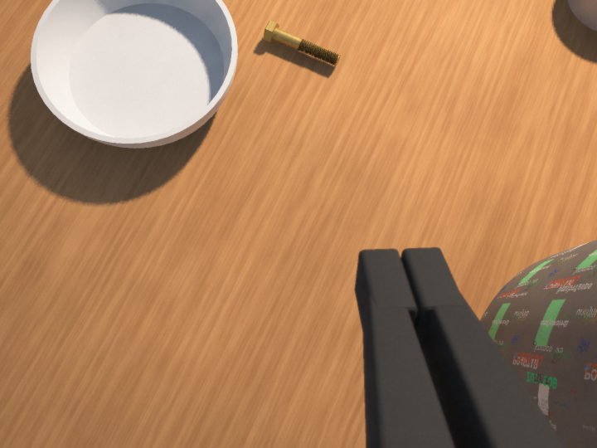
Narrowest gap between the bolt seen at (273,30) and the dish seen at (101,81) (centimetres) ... 2.3 centimeters
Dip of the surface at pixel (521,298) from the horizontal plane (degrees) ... 87°
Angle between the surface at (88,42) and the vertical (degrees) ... 90°
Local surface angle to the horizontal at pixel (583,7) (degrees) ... 80°
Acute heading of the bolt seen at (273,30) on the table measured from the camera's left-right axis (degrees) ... 24°
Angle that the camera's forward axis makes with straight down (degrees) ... 12°
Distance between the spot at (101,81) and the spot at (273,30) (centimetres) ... 11.4 centimeters
